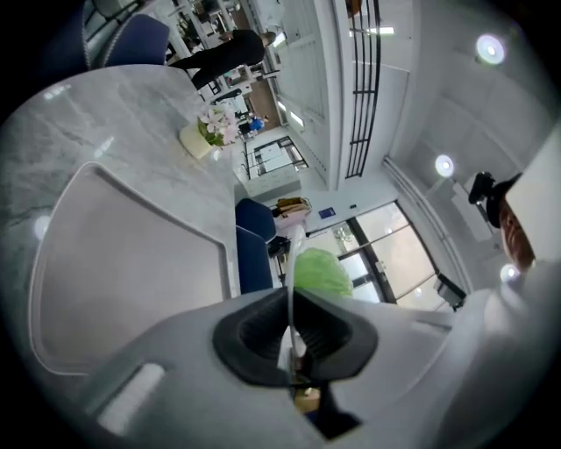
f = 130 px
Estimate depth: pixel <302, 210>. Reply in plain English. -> Pixel <302, 210> sits about 3.6 m away.
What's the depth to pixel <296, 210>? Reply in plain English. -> It's about 3.5 m away.
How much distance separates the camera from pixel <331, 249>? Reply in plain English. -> About 3.7 m from the camera.
